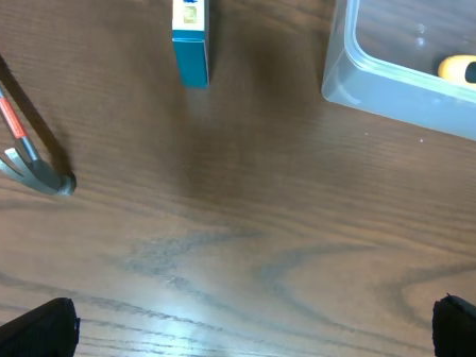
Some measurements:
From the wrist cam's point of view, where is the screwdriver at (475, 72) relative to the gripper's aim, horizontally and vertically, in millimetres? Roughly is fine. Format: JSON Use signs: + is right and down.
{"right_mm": 180, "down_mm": -35}
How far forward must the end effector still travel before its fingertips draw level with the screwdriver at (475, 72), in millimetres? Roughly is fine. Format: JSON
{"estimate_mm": 236}
